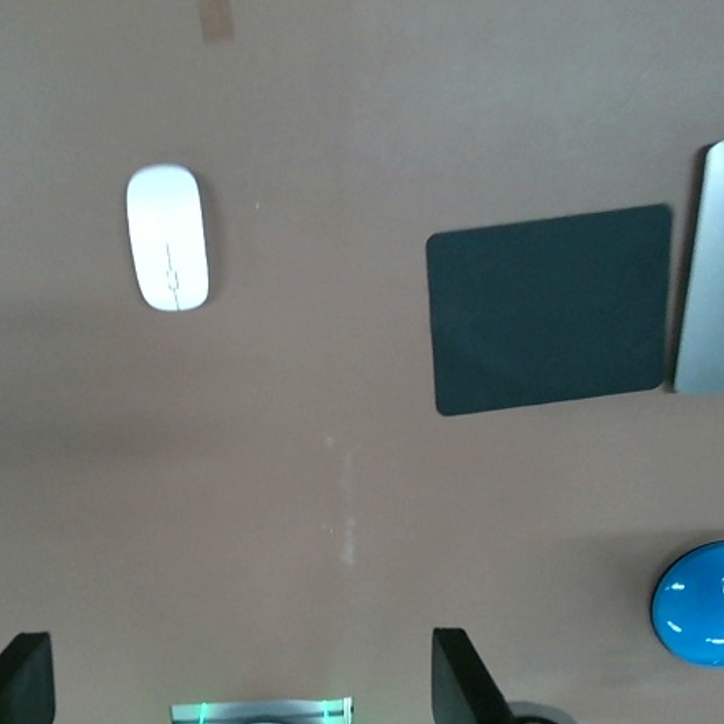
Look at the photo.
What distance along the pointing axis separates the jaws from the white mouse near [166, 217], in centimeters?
It's 35.1 cm.
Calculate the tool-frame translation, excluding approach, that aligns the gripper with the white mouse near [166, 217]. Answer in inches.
Shift 3.3 in to the left and 6.8 in up.
